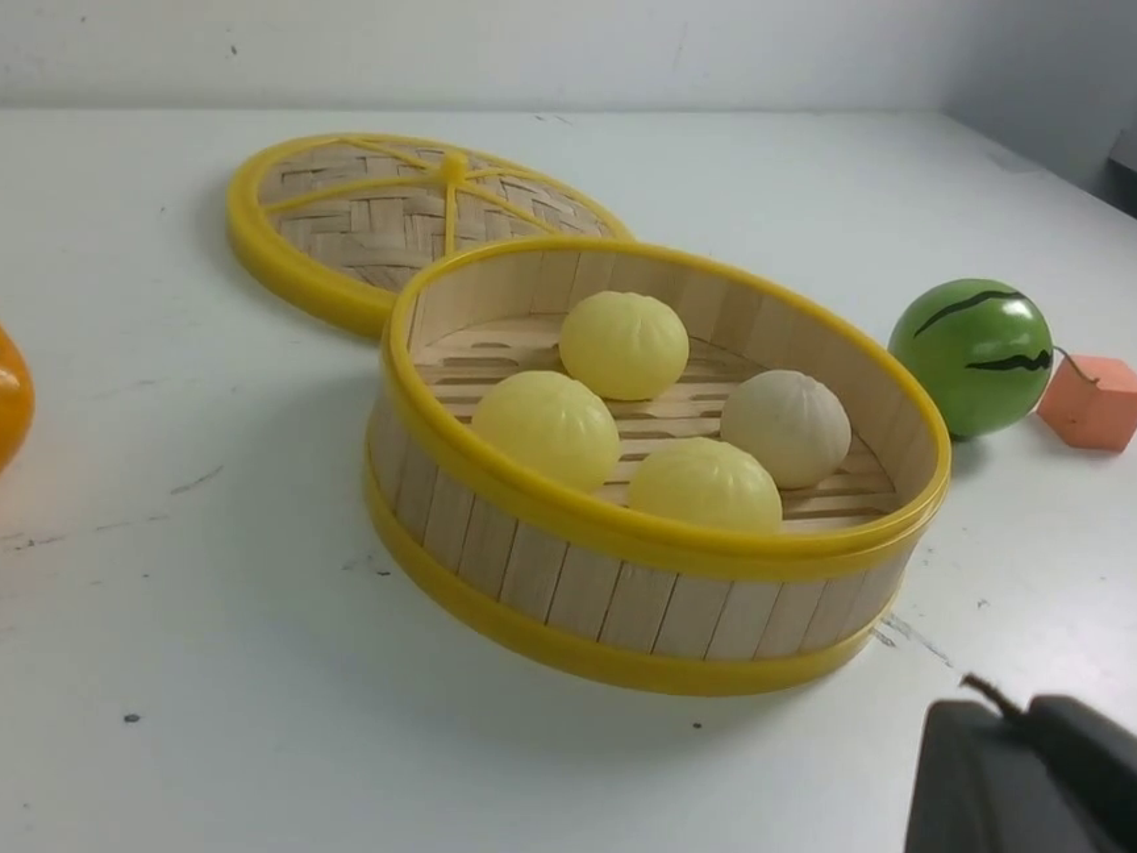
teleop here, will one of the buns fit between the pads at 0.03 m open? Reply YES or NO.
NO
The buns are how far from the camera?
approximately 0.483 m
